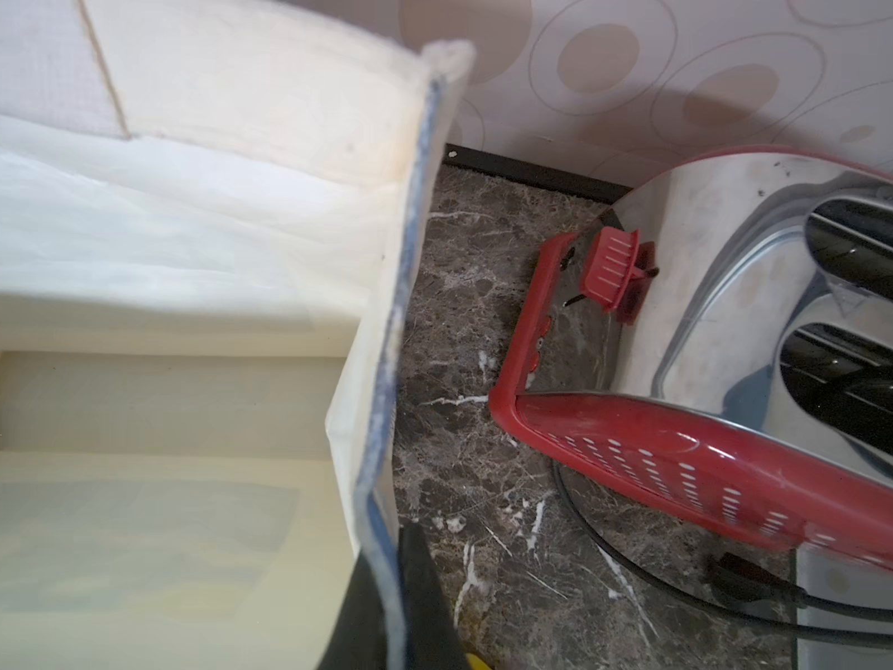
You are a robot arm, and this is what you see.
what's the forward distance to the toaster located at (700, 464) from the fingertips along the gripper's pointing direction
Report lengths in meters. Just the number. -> 0.068
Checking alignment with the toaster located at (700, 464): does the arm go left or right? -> right
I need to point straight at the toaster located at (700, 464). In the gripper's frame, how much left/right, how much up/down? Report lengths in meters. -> 0.141 to the right, 0.040 down
